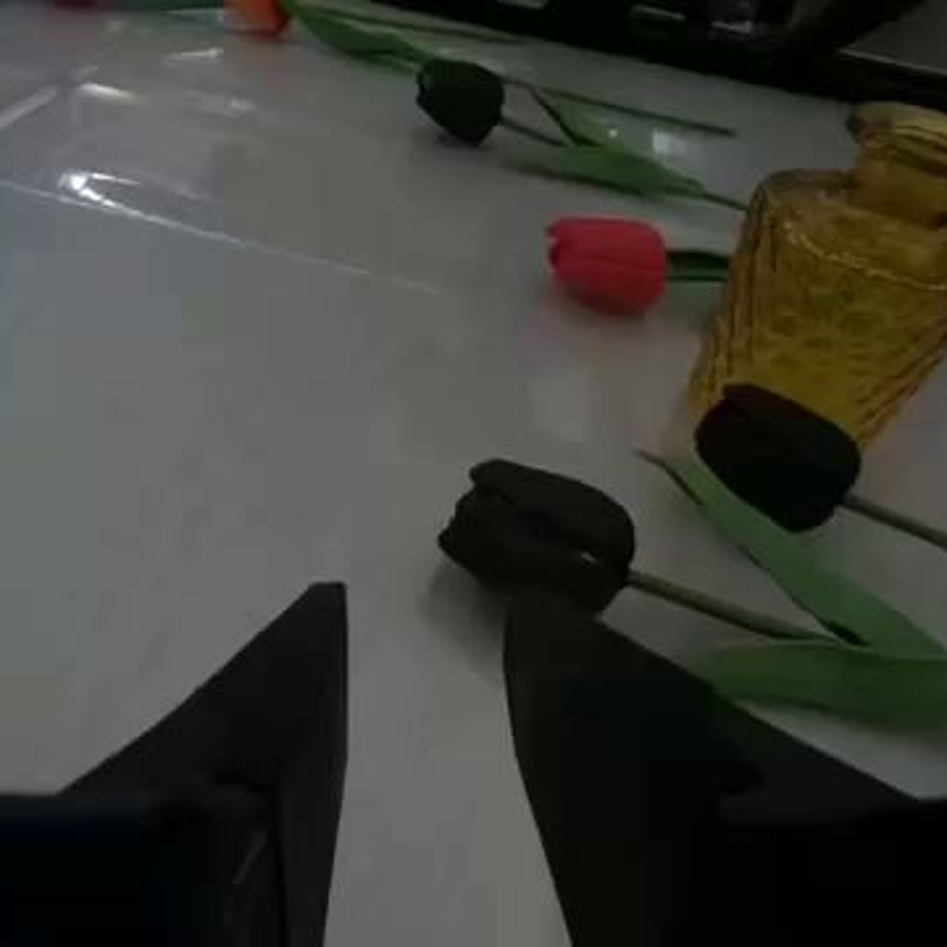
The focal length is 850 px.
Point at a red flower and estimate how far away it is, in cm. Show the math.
Location: (603, 251)
Opposite edges: (553, 265), (666, 265)
Apparent size = 666 - 553 = 113 px
Actual size ≈ 4.3 cm
Depth = focal length · actual size / apparent size = 850 · 4.3 / 113 = 32.3 cm
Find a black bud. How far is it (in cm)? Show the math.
Location: (779, 456)
Opposite edges: (710, 408), (842, 499)
Apparent size = √((842 - 710)² + (499 - 408)²) = 160 px
Actual size ≈ 4.3 cm
Depth = focal length · actual size / apparent size = 850 · 4.3 / 160 = 22.8 cm
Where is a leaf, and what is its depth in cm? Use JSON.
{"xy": [856, 682], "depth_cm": 20.4}
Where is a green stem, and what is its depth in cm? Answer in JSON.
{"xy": [895, 522], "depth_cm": 24.9}
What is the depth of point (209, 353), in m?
0.28
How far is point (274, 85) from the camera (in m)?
0.48
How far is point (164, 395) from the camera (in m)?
0.27
